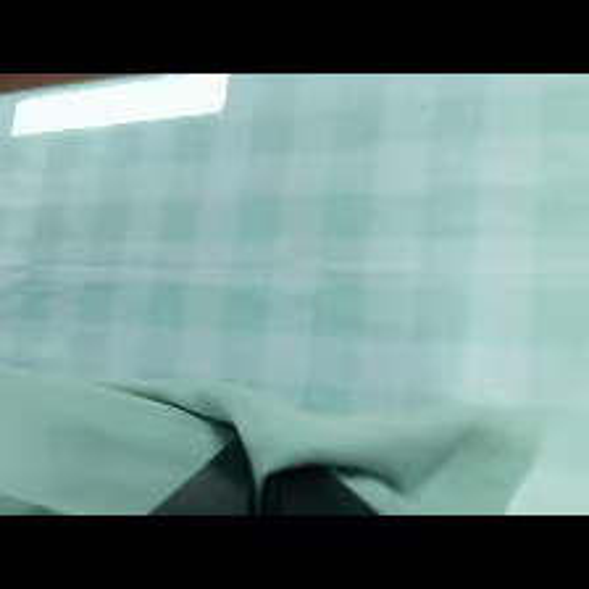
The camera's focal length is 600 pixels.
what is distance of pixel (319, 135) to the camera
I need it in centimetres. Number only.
51
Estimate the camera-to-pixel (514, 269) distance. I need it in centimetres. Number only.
43
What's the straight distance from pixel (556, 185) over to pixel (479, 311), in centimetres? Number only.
10
